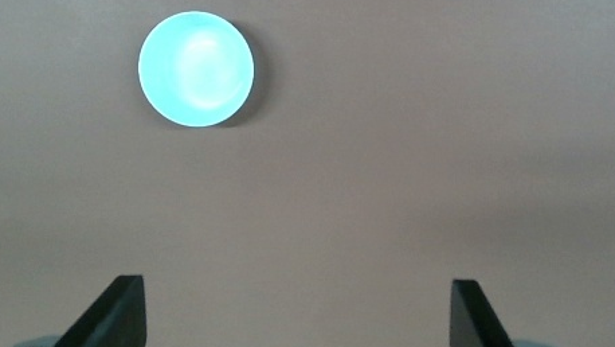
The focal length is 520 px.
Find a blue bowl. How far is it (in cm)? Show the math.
Location: (195, 65)
Endpoints: (138, 69), (253, 69)
Span in pixels = 253 - 138 = 115 px
Real span ~ 12.2 cm
Depth = focal length * real span / span in pixels = 520 * 12.2 / 115 = 55.2 cm
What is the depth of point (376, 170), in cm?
59.7
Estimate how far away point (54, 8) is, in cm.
57.8
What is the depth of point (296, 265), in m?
0.607
